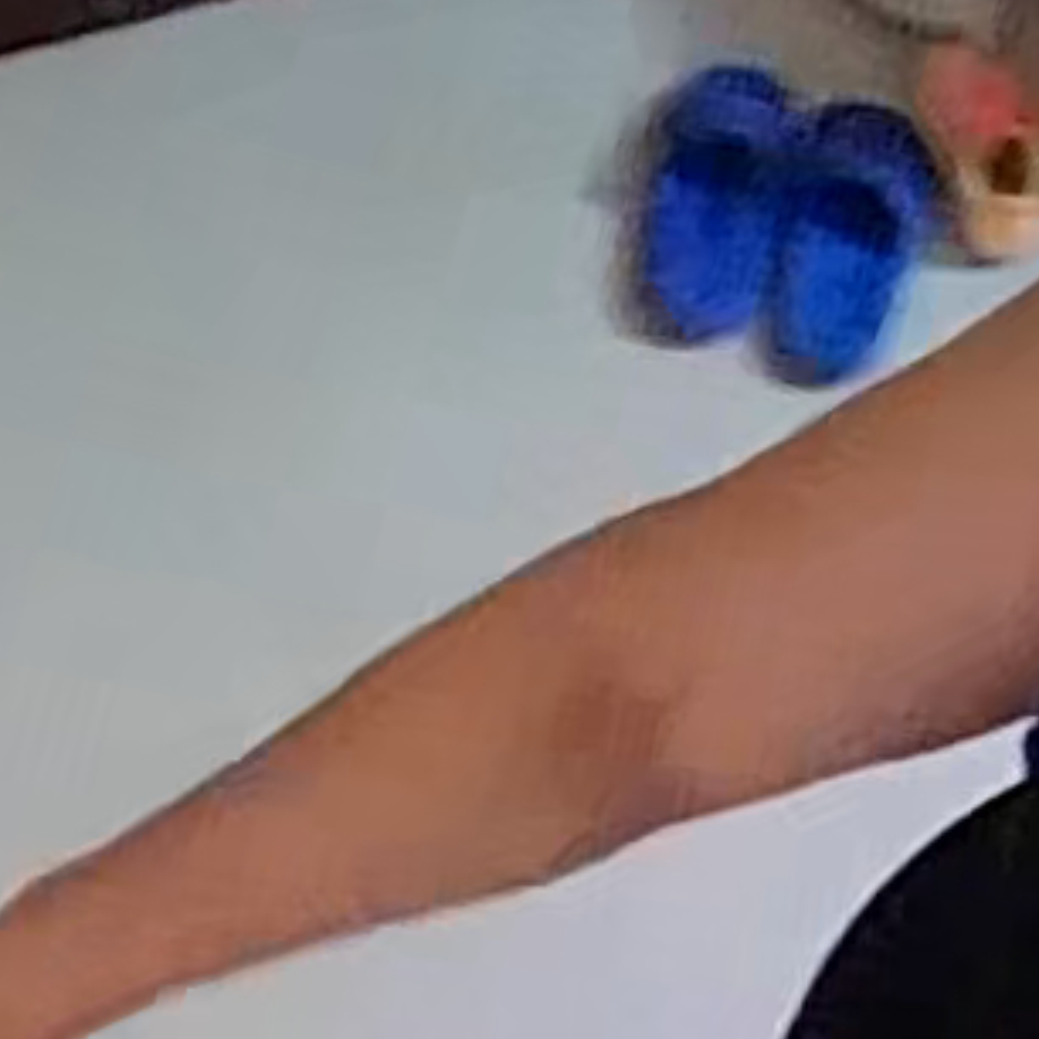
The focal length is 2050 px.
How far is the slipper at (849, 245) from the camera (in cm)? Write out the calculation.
Opposite edges: (869, 101), (821, 390)
True span parallel to the image plane ≈ 26.4 cm
Span in pixels = √((869 - 821)² + (390 - 101)²) = 293 px
Depth = focal length · true span / span in pixels = 2050 · 26.4 / 293 = 184.7 cm
